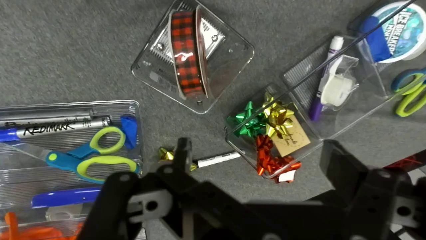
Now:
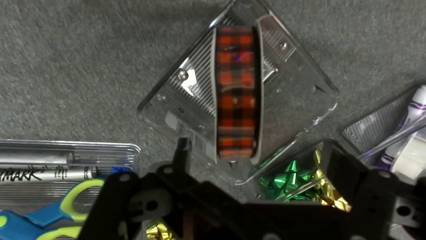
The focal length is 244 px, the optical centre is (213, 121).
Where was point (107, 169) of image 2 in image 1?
[117, 118]
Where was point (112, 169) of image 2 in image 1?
[120, 118]
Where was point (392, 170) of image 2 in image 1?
[320, 100]
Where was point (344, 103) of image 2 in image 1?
[281, 55]
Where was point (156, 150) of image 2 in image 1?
[149, 103]
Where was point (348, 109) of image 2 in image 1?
[285, 59]
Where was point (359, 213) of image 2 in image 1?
on the gripper
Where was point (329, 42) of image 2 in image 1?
[260, 11]
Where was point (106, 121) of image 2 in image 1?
[112, 84]
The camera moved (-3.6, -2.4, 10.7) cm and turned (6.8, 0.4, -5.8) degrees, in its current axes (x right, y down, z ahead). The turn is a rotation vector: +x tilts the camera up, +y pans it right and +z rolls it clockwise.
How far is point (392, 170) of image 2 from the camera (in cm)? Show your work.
In image 1: (320, 100)
Lens distortion: small
Corrected for the turn = (320, 100) rotated by (-6.8, -0.4, 5.8) degrees = (318, 140)
Parallax in x = 318 - 392 = -74 px
Pixels from centre = 318 - 213 = 105 px
Depth = (focal length × move right - pixels from centre × move ahead) / parallax = (244 × (-3.6) - 105 × 10.7) / (-74) = (-878.4 - 1123.5) / (-74) = -2001.9 / (-74) = 27.1 cm
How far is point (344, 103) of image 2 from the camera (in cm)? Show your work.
In image 1: (281, 55)
Lens distortion: small
Corrected for the turn = (281, 55) rotated by (-6.8, -0.4, 5.8) degrees = (282, 92)
Parallax in x = 282 - 344 = -62 px
Pixels from centre = 282 - 213 = 69 px
Depth = (focal length × move right - pixels from centre × move ahead) / parallax = (244 × (-3.6) - 69 × 10.7) / (-62) = (-878.4 - 738.3) / (-62) = -1616.7 / (-62) = 26.1 cm
